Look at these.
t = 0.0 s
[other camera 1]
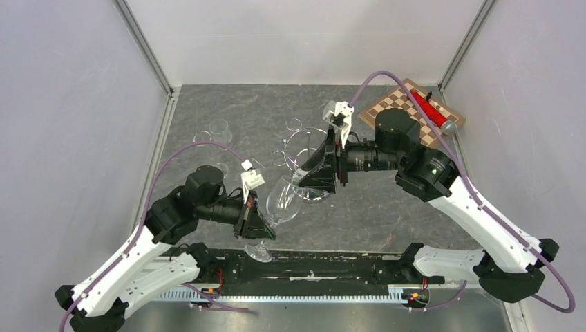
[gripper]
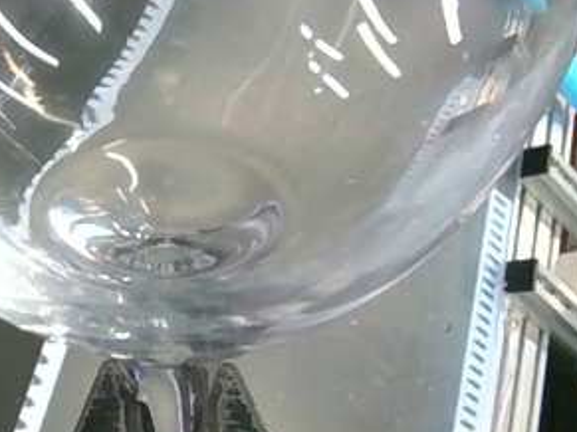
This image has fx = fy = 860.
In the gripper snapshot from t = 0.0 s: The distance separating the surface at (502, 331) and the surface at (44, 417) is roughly 17.3 inches.
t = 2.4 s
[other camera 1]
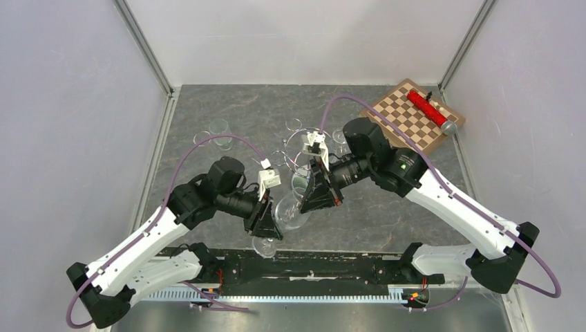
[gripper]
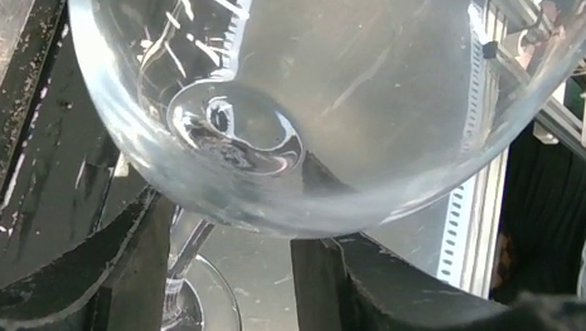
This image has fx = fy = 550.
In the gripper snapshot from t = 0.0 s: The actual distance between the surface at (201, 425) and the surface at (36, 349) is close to 12.1 inches.
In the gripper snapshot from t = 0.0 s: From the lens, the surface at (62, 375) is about 15.9 inches away.
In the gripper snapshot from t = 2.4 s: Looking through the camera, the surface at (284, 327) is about 18.2 inches away.
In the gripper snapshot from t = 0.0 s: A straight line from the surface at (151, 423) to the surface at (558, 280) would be 27.1 inches long.
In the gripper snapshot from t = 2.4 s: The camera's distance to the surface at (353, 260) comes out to 3.6 inches.
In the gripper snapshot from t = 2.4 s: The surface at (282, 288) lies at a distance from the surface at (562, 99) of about 23.5 inches.
